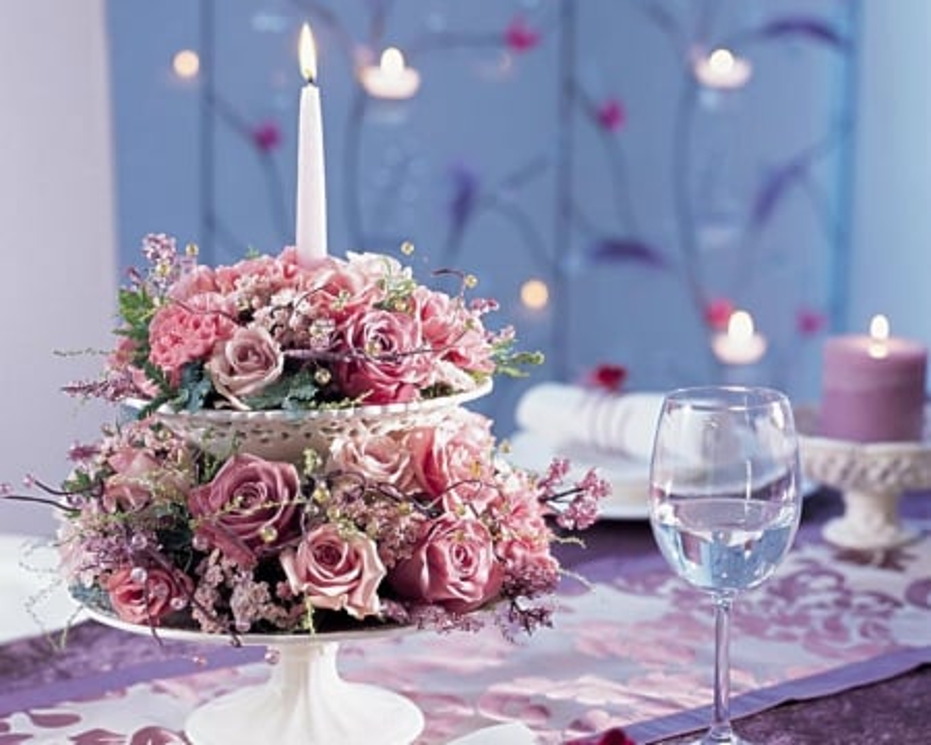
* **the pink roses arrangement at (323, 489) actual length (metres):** 0.33
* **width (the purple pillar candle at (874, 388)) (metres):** 0.08
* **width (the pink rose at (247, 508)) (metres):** 0.06
